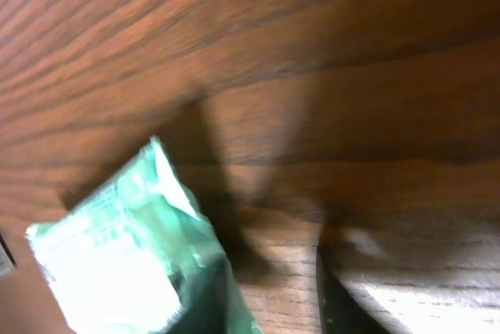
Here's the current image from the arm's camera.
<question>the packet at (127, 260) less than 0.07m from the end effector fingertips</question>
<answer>yes</answer>
